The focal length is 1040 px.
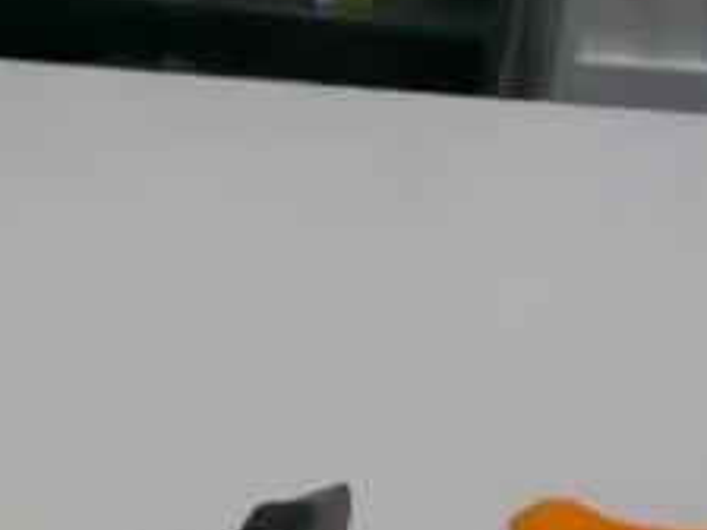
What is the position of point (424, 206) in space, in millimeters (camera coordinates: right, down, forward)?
(29, -23, 414)

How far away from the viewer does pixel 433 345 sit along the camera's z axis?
13.34 inches

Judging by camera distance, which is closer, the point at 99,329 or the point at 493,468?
the point at 493,468

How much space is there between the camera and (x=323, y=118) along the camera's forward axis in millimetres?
475

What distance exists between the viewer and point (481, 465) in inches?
11.51

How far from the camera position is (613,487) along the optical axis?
0.939 ft

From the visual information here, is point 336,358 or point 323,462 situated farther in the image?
point 336,358

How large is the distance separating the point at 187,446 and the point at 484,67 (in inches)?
57.41

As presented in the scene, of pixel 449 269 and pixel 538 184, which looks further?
pixel 538 184

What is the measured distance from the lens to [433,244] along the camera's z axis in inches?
15.35

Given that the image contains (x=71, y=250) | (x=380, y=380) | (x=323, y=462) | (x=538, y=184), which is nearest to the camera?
(x=323, y=462)

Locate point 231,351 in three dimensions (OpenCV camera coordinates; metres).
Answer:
(-0.036, 0.027, 0.331)

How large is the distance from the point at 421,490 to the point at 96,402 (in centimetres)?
9.7

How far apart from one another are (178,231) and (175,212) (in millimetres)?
13

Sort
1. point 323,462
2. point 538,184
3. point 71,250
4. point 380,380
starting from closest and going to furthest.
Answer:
point 323,462 → point 380,380 → point 71,250 → point 538,184

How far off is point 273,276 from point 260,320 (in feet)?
0.09

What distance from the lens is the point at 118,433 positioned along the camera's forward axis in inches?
11.73

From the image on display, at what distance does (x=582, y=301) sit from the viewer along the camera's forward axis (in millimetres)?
364

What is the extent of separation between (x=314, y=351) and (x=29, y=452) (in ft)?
0.29

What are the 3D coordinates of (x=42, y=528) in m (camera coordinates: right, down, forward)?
(-0.075, 0.065, 0.269)

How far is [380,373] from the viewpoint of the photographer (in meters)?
0.33

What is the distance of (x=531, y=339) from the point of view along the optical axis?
0.34 metres

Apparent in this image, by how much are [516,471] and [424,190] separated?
161 millimetres
